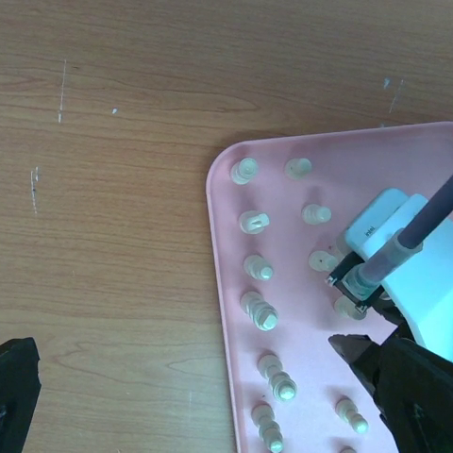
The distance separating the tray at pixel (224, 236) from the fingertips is 0.186 m.
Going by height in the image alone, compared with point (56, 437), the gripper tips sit higher.
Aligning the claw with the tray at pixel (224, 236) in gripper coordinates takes 0.011 m to the right and 0.051 m down.
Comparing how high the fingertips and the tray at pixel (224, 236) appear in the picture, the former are lower.
